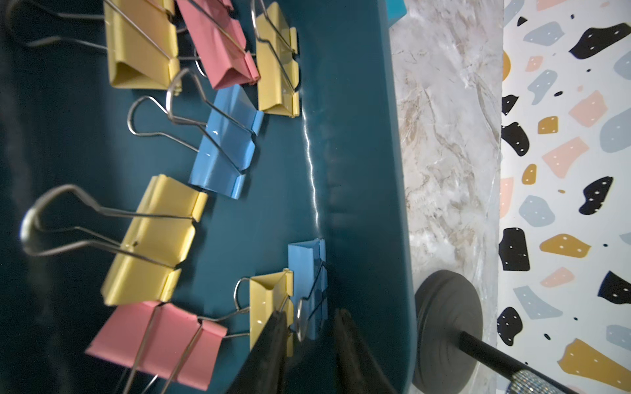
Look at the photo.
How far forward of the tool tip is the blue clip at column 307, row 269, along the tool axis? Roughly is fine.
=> Approx. 4 cm.
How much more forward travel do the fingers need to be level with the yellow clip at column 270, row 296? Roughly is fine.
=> About 2 cm, forward only.
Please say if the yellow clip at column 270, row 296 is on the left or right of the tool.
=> That's left.
